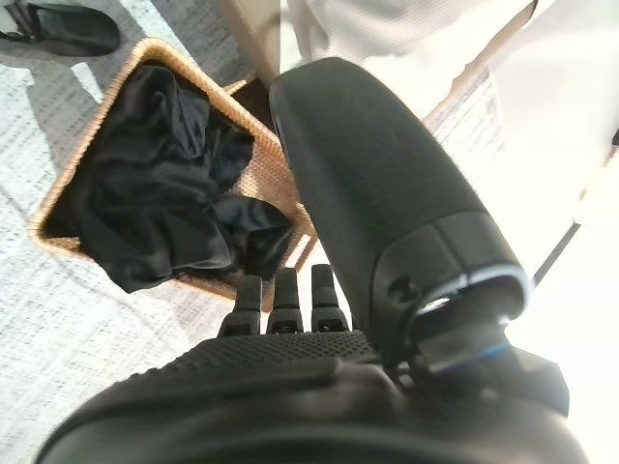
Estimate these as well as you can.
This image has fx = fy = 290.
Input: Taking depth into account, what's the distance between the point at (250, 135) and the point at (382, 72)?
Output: Going straight from the point at (250, 135) to the point at (382, 72) covers 27.5 cm.
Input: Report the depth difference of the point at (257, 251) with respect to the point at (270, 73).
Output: The difference in camera distance, the point at (257, 251) minus the point at (270, 73), is 13.0 cm.
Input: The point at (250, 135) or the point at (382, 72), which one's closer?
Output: Between the point at (382, 72) and the point at (250, 135), the lens is nearest to the point at (382, 72).
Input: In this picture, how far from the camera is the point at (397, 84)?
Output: Relative to the camera, the point at (397, 84) sits at a depth of 48.6 cm.
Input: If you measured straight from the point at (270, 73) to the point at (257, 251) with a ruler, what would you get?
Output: The distance separating the point at (270, 73) and the point at (257, 251) is roughly 38.2 cm.
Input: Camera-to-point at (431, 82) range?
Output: The distance between the lens and the point at (431, 82) is 50.6 cm.
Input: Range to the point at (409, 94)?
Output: The photo places the point at (409, 94) at a depth of 50.6 cm.
